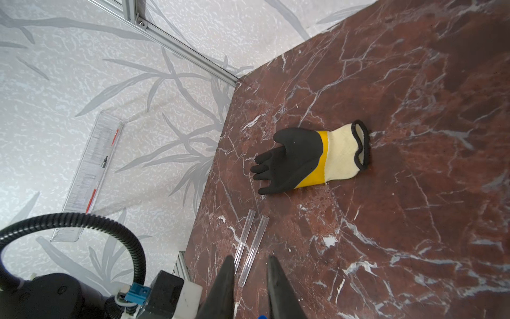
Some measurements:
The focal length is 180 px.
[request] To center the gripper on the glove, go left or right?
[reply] right
